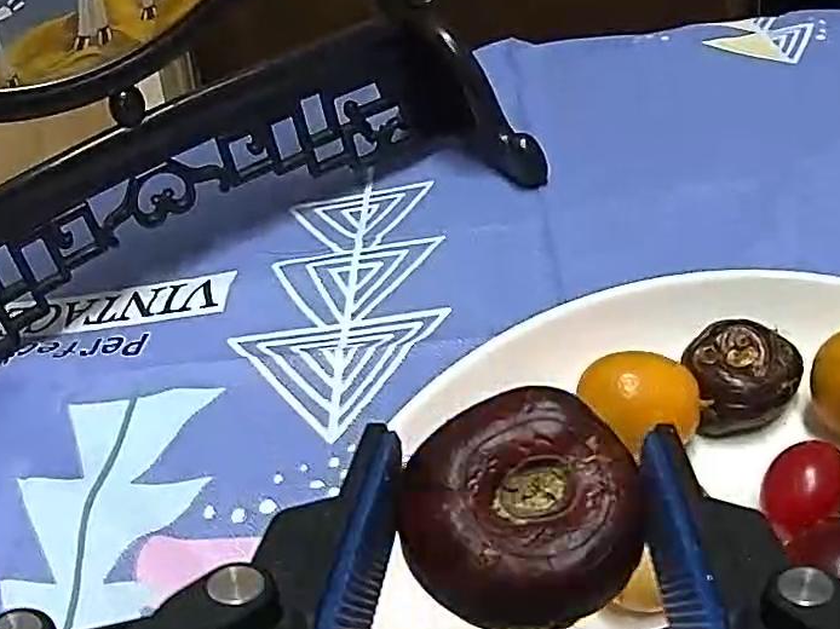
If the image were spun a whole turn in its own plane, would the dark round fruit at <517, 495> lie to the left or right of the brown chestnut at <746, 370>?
left
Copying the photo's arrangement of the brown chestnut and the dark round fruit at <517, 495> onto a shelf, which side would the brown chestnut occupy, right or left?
right
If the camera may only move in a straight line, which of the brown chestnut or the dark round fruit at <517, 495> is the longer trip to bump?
the brown chestnut
